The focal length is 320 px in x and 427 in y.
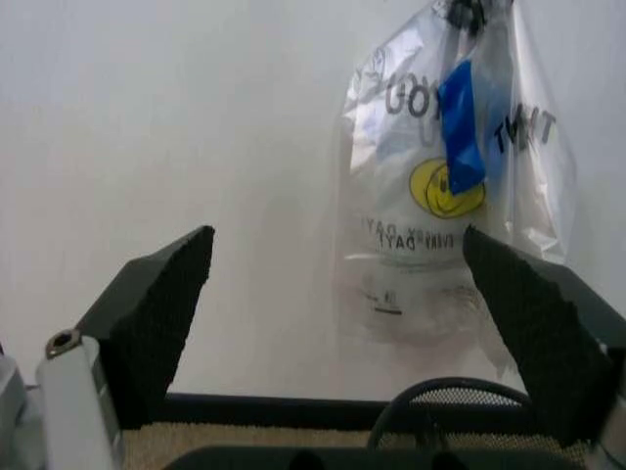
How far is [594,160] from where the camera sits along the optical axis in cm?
47.3

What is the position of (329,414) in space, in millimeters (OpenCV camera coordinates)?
(32, 249, 596)

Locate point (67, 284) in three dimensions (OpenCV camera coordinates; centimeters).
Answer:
(-42.2, 5.9, 53.8)

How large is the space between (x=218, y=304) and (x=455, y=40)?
0.458 m

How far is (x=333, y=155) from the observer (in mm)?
473

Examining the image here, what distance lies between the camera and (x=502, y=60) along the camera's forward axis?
398 millimetres

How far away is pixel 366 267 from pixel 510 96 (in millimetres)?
240

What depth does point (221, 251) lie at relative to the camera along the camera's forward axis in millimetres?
514

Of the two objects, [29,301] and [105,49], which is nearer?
[105,49]

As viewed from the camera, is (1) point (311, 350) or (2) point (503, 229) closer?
(2) point (503, 229)

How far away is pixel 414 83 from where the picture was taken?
0.398 metres

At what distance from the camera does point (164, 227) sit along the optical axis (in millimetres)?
506

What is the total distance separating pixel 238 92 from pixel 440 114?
0.907 ft

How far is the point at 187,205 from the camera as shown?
496 mm

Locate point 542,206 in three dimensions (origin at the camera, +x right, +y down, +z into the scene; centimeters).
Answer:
(26.8, -2.8, 36.7)

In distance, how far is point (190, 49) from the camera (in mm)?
436

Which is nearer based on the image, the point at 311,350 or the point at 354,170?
the point at 354,170

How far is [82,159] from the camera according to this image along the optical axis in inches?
18.83

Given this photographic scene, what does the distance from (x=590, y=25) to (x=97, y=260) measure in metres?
0.780

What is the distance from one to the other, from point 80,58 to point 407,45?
44.9cm

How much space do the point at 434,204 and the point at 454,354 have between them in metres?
0.248
